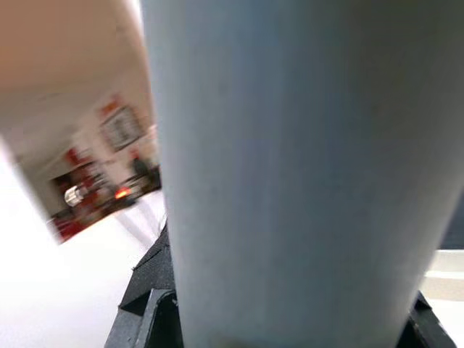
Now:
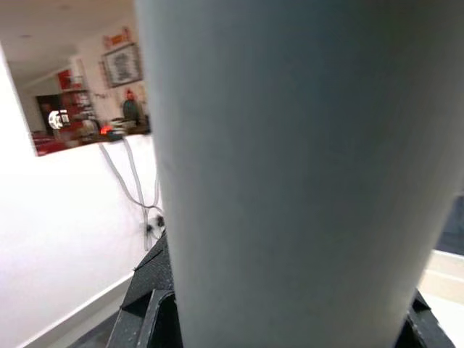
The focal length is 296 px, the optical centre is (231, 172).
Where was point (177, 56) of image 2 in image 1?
out of view
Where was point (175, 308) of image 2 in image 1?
on the gripper
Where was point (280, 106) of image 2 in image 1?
out of view
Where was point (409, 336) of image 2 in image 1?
on the gripper
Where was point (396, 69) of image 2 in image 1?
out of view
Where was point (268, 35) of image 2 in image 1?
out of view
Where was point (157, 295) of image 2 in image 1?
on the gripper
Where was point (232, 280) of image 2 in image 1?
out of view
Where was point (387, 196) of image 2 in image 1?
out of view
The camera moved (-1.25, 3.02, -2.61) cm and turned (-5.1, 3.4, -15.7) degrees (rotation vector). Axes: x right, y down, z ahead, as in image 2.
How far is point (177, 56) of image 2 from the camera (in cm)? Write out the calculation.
In image 1: out of view, so can't triangulate
Depth by eye ≈ 4.6 cm
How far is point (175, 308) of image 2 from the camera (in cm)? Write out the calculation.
In image 1: it moves with the camera, so can't triangulate
Depth by eye ≈ 6.5 cm
